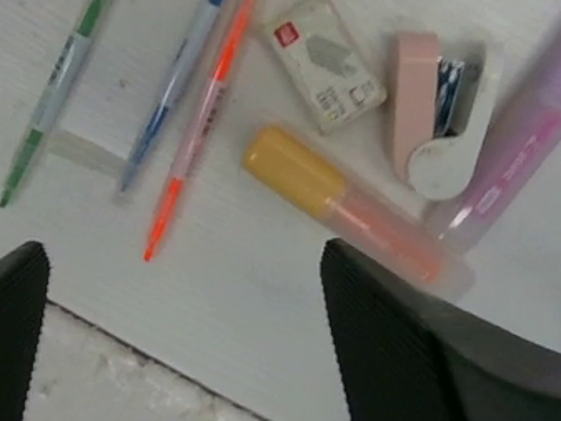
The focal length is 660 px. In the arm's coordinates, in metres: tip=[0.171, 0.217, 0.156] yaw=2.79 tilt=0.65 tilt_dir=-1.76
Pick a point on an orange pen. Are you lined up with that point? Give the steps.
Orange pen: pixel (200, 127)
Spot straight below the gripper: (228, 122)
Gap right in the image: about -0.012 m
Gap up in the image: about -0.001 m
Image right, in the arm's axes = (cos(yaw), sin(yaw)) = (cos(2.79), sin(2.79)) = (-0.939, 0.344)
Image up, in the arm's axes = (-sin(yaw), cos(yaw)) = (-0.344, -0.939)
Move = gap right * image right + gap up * image up = -0.012 * (-0.939, 0.344) + (-0.001) * (-0.344, -0.939) = (0.012, -0.003) m
Target = tip + move = (0.171, 0.217) + (0.012, -0.003) = (0.183, 0.214) m
Length of the move = sqrt(0.012^2 + (-0.003)^2) = 0.012 m
Lined up (within 0.02 m)? 0.012 < 0.02, so yes
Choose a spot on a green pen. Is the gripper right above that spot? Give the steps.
Green pen: pixel (79, 44)
Spot straight below the gripper: (228, 122)
Gap right in the image: about -0.066 m
Gap up in the image: about 0.034 m
Image right, in the arm's axes = (cos(yaw), sin(yaw)) = (cos(2.79), sin(2.79)) = (-0.939, 0.344)
Image up, in the arm's axes = (-sin(yaw), cos(yaw)) = (-0.344, -0.939)
Move = gap right * image right + gap up * image up = -0.066 * (-0.939, 0.344) + 0.034 * (-0.344, -0.939) = (0.050, -0.055) m
Target = tip + move = (0.171, 0.217) + (0.050, -0.055) = (0.221, 0.162) m
Length of the move = sqrt(0.050^2 + (-0.055)^2) = 0.074 m
Lined up (within 0.02 m)? 0.074 >= 0.02, so no
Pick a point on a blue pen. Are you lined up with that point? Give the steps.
Blue pen: pixel (178, 77)
Spot straight below the gripper: (228, 122)
Gap right in the image: about -0.022 m
Gap up in the image: about 0.021 m
Image right, in the arm's axes = (cos(yaw), sin(yaw)) = (cos(2.79), sin(2.79)) = (-0.939, 0.344)
Image up, in the arm's axes = (-sin(yaw), cos(yaw)) = (-0.344, -0.939)
Move = gap right * image right + gap up * image up = -0.022 * (-0.939, 0.344) + 0.021 * (-0.344, -0.939) = (0.013, -0.027) m
Target = tip + move = (0.171, 0.217) + (0.013, -0.027) = (0.184, 0.190) m
Length of the move = sqrt(0.013^2 + (-0.027)^2) = 0.030 m
Lined up (within 0.02 m)? 0.030 >= 0.02, so no
